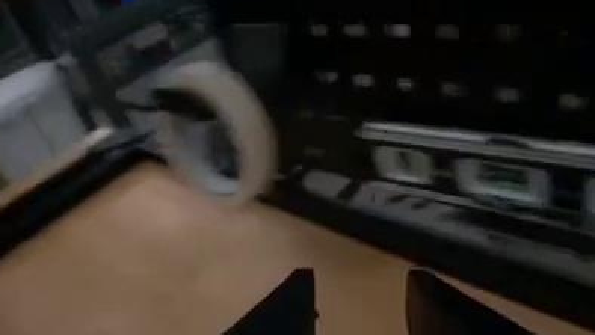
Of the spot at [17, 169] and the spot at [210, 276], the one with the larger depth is the spot at [17, 169].
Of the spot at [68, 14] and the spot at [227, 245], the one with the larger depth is the spot at [68, 14].
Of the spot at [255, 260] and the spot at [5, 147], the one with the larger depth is the spot at [5, 147].
